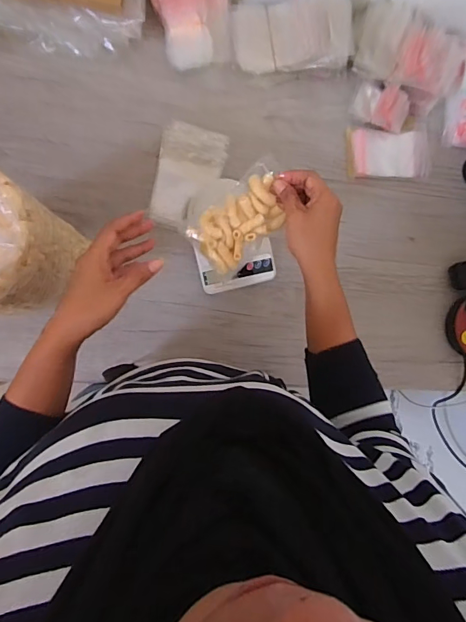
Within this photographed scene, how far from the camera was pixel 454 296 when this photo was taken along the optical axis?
78.0 cm

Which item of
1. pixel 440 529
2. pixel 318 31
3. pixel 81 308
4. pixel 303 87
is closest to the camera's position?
pixel 440 529

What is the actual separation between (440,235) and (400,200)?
109mm

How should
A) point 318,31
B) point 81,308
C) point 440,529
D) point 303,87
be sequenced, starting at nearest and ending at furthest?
point 440,529
point 81,308
point 318,31
point 303,87

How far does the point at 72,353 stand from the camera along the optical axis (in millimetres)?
436

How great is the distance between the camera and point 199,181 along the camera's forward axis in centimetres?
71.6

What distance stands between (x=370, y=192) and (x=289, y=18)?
0.32m

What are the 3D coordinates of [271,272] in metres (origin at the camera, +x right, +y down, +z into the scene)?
(0.068, -0.067, 0.730)

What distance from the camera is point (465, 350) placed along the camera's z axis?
0.76 metres

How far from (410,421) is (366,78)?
0.82 meters

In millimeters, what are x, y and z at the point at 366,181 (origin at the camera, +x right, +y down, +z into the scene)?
(244, -236, 757)

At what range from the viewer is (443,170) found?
0.79 m

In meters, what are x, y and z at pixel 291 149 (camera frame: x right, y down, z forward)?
(0.108, -0.296, 0.762)

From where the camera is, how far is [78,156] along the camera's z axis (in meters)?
0.71

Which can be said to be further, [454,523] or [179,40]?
[179,40]

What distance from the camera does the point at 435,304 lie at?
2.494 feet

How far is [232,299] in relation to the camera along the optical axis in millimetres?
728

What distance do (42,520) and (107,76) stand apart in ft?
2.29

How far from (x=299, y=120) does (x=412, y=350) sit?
46.9 cm

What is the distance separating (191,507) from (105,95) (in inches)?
27.41

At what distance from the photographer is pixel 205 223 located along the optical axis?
515mm

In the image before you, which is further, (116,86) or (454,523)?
(116,86)

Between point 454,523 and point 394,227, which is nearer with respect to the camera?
point 454,523
